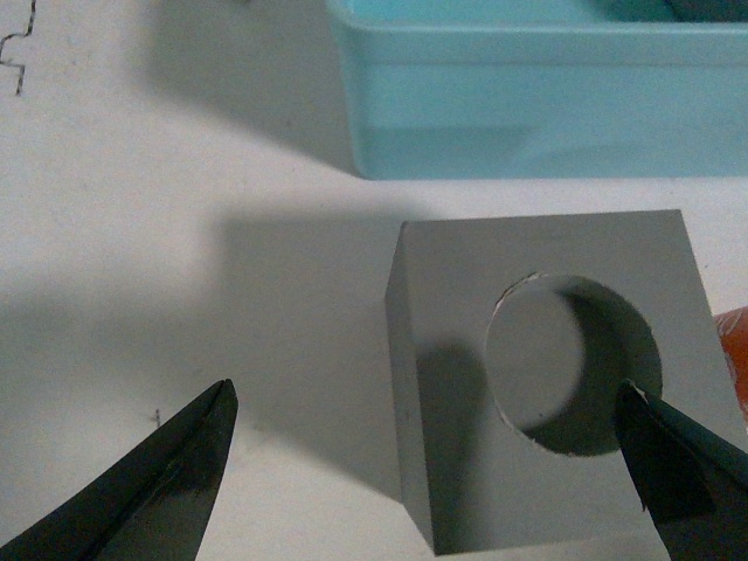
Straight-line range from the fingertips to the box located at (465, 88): 11.1 cm.
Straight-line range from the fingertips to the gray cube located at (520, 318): 5.5 cm.
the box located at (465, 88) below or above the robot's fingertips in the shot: Above.
